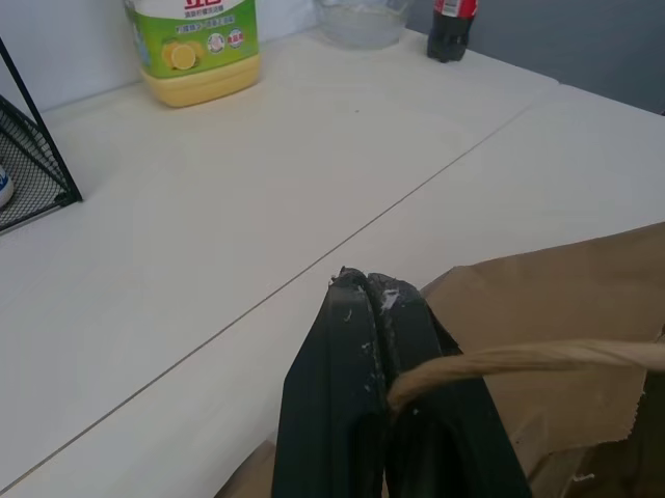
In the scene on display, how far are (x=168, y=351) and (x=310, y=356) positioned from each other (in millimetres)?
251

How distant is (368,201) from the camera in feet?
1.326

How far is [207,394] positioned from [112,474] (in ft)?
0.216

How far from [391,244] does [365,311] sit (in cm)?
29.6

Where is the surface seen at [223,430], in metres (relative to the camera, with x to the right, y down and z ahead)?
(-0.067, 0.112, 0.252)

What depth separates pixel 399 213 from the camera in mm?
393

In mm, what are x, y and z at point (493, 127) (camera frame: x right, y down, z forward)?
(203, -155, 515)

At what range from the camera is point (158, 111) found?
1.713 ft

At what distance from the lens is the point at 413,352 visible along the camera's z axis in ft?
0.212

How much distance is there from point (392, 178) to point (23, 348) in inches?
13.67

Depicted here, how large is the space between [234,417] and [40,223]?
272 mm

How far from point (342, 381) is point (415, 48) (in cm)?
74.3

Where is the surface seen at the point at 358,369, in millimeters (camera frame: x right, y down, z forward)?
(4, 18, 62)

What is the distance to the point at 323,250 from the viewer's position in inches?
14.05

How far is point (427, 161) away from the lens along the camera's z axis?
0.456m

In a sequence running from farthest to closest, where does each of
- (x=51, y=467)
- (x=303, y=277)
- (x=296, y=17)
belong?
(x=296, y=17) → (x=303, y=277) → (x=51, y=467)

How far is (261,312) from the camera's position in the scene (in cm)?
31.1

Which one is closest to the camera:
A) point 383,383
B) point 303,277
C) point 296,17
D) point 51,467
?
point 383,383

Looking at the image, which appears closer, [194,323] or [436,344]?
[436,344]

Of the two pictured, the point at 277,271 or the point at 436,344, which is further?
the point at 277,271

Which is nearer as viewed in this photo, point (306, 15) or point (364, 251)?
point (364, 251)

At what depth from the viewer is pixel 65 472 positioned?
0.232m

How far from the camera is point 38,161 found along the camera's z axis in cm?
42.1
